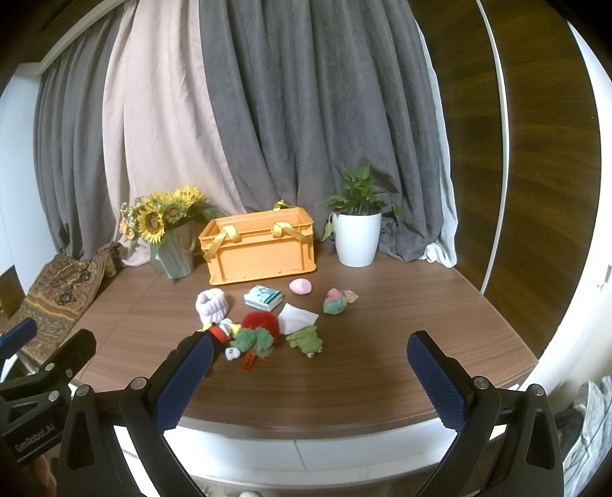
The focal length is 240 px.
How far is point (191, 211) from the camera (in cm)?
65.0
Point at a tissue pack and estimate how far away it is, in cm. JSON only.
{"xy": [264, 299], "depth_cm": 49.3}
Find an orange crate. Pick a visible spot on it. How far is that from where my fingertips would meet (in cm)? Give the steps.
Where the fingertips would meet: pixel (311, 328), depth ~ 12.9 cm
Orange crate: pixel (261, 250), depth ~ 58.3 cm
Forward = object depth - fingertip depth = 58.3 - 12.9 = 45.4 cm
Right of the fingertips ~ -12.2 cm
Down from the fingertips ~ -6.8 cm
Distance = sqrt(forward**2 + right**2 + down**2) = sqrt(45.4**2 + (-12.2)**2 + (-6.8)**2) = 47.5 cm
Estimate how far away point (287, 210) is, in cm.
71.5
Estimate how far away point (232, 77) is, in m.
0.494
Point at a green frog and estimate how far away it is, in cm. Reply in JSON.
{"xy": [306, 340], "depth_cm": 38.0}
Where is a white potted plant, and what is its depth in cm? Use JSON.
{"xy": [358, 237], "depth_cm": 60.5}
